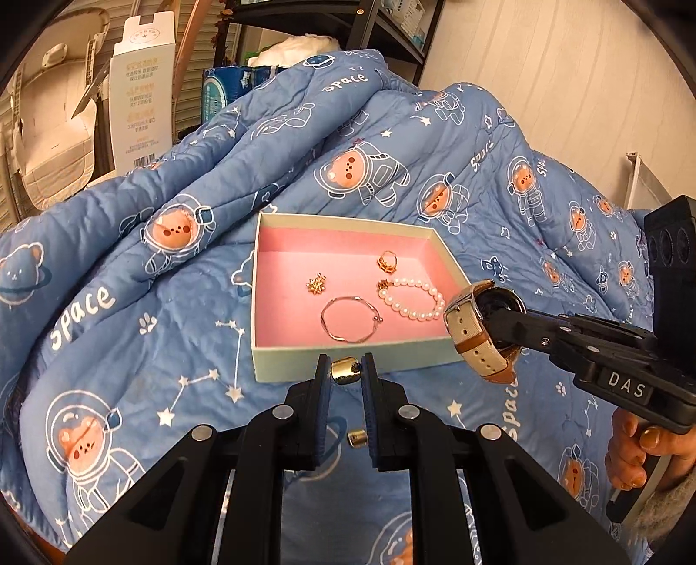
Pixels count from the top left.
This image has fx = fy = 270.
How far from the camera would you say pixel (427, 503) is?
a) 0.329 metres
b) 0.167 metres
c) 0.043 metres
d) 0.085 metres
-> c
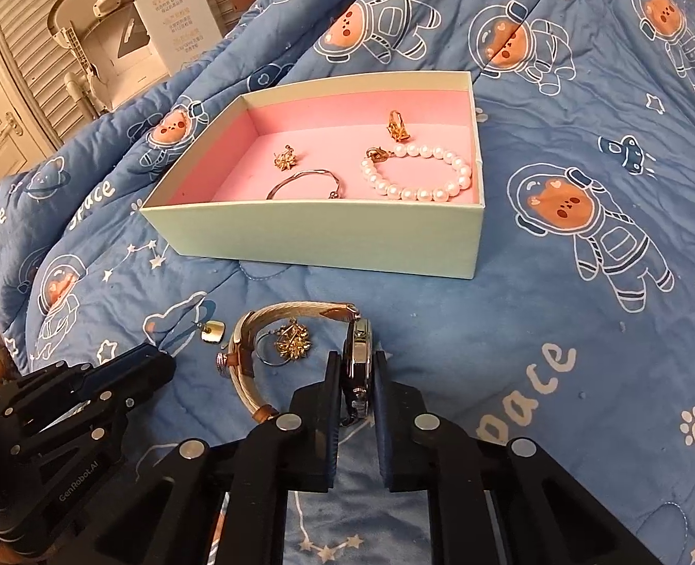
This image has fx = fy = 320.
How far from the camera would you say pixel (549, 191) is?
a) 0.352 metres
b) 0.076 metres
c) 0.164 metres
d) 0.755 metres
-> c
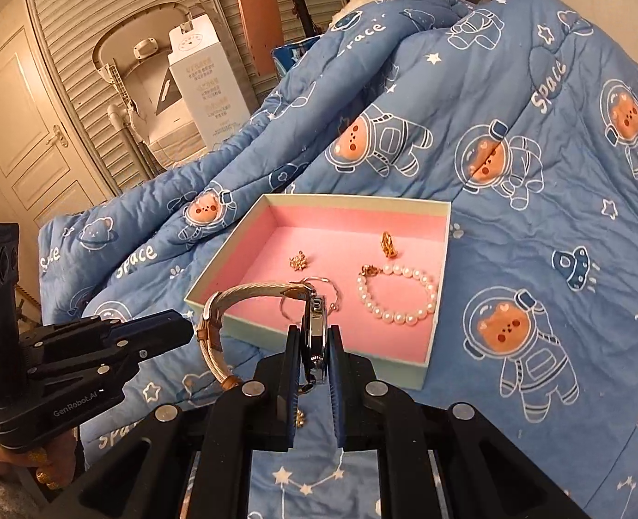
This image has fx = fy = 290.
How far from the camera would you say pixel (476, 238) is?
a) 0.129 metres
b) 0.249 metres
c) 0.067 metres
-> b
